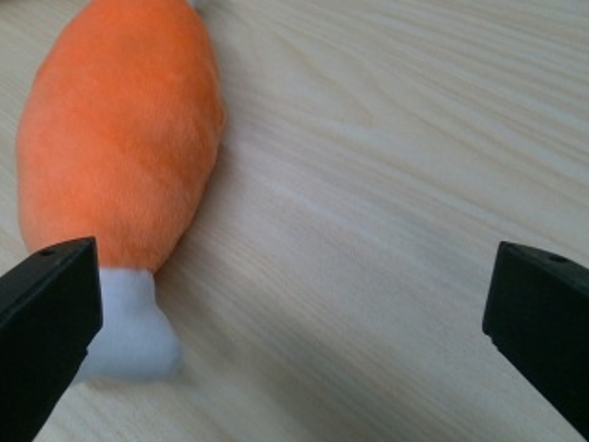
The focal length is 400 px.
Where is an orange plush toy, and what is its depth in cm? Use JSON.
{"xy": [124, 116], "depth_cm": 13.1}
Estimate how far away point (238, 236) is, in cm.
15.8
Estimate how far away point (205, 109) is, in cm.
14.5
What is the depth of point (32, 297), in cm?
6.5
